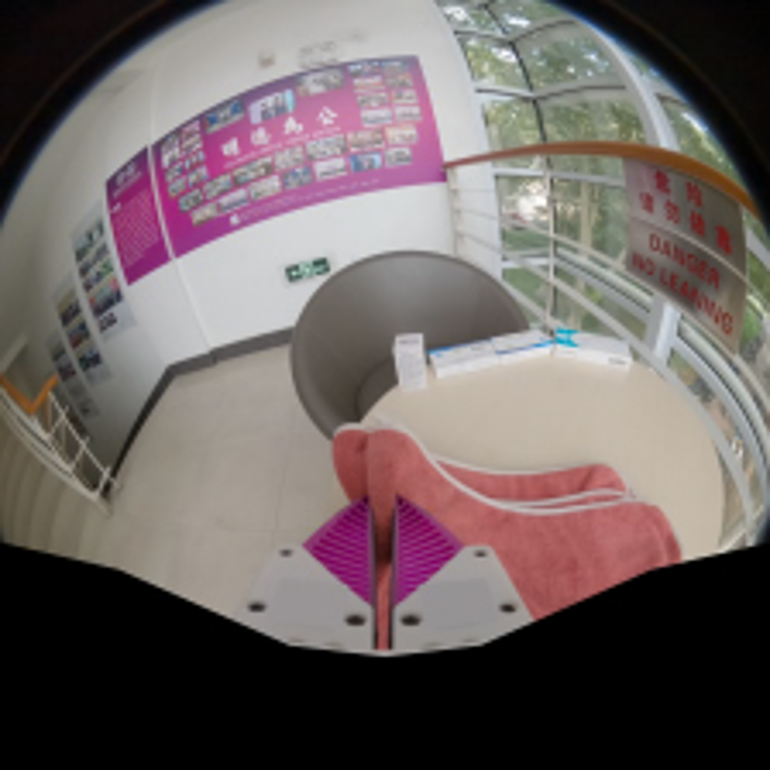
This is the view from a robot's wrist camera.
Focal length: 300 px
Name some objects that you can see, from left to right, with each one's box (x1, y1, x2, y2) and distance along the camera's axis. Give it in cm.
- green exit sign: [285, 258, 330, 282], 212.9 cm
- gray chair: [292, 251, 529, 437], 102.7 cm
- small white box: [392, 333, 426, 388], 46.2 cm
- small white box: [430, 340, 498, 378], 48.8 cm
- small white box: [492, 330, 553, 364], 48.4 cm
- small white box: [553, 330, 632, 368], 44.9 cm

